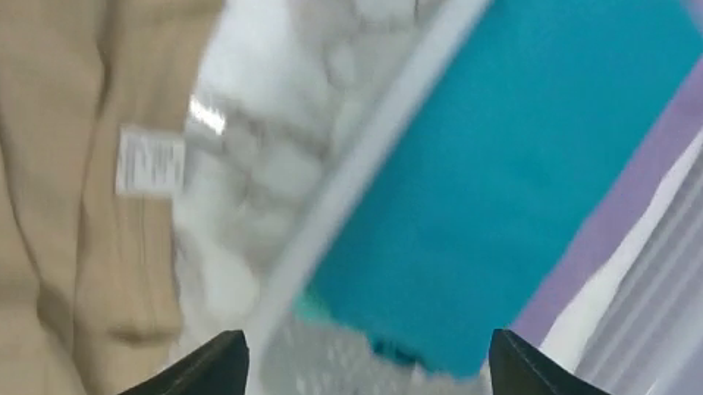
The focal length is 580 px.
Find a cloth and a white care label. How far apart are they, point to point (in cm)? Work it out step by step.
Cloth: at (556, 87), depth ≈ 22.9 cm
White care label: at (153, 154), depth ≈ 28.5 cm
Gap across the image ≈ 18.5 cm
Depth gap = 28.5 − 22.9 = 5.6 cm
Distance = √(gap across the image² + depth gap²) = √(18.5² + 5.6²) = 19.3 cm
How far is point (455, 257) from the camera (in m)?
0.228
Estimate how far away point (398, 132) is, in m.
0.219
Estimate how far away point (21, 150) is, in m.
0.261
